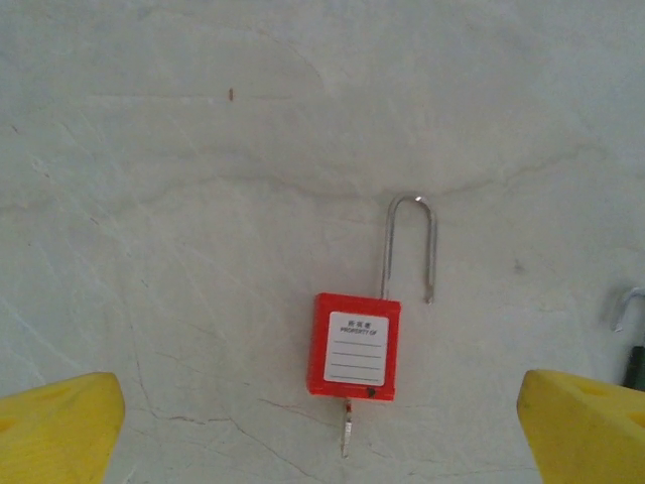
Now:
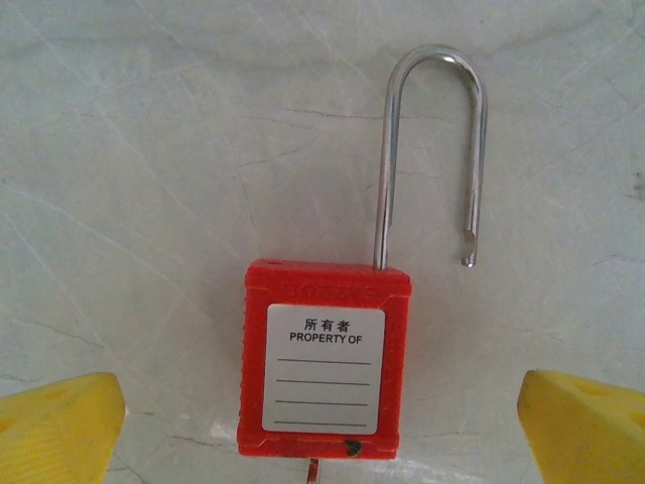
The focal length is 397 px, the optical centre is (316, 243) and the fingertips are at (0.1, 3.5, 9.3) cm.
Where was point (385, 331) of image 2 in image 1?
[388, 329]
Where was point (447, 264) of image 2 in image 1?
[418, 302]
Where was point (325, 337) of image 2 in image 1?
[358, 330]
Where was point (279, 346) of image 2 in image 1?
[335, 334]
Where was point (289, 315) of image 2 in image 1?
[340, 318]
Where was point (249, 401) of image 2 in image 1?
[317, 363]
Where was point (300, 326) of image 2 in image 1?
[346, 324]
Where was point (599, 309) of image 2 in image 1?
[502, 333]
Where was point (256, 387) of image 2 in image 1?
[321, 356]
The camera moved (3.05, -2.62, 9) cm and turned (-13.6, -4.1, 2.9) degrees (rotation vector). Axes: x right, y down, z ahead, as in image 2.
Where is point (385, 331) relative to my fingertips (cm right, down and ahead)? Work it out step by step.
Same point in image 1: (388, 329)
Lens distortion: small
With the camera's turn undone = (388, 329) rotated by (13.6, 4.1, -2.9) degrees = (418, 230)
Shift in y = 230 - 331 = -101 px
Pixels from centre = 230 - 243 = -13 px
Depth = (focal length × move down - pixels from centre × move ahead) / shift = (397 × (-2.62) - (-13) × 9) / (-101) = (-1040.14 - (-117)) / (-101) = -923.14 / (-101) = 9.1 cm
Right of the camera = (x - centre x) × depth / focal length = (385 - 316) × 9.1 / 397 = 1.6 cm
Down from the camera = (y - centre y) × depth / focal length = (331 - 243) × 9.1 / 397 = 2.0 cm
Offset = (right, down, depth) - fingertips = (1.6, 2.0, 9.1) - (0.1, 3.5, 9.3) = (1.5, -1.5, -0.2) cm
Between the fingers? maybe
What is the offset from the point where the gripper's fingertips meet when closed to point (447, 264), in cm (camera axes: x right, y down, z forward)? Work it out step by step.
Same point in image 1: (418, 302)
Lens distortion: small
With the camera's turn undone = (418, 302) rotated by (13.6, 4.1, -2.9) degrees = (449, 201)
Shift in y = 201 - 264 = -63 px
Pixels from centre = 201 - 243 = -42 px
Depth = (focal length × move down - pixels from centre × move ahead) / shift = (397 × (-2.62) - (-42) × 9) / (-63) = (-1040.14 - (-378)) / (-63) = -662.14 / (-63) = 10.5 cm
Right of the camera = (x - centre x) × depth / focal length = (447 - 316) × 10.5 / 397 = 3.5 cm
Down from the camera = (y - centre y) × depth / focal length = (264 - 243) × 10.5 / 397 = 0.6 cm
Offset = (right, down, depth) - fingertips = (3.5, 0.6, 10.5) - (0.1, 3.5, 9.3) = (3.4, -2.9, 1.2) cm
Between the fingers? no
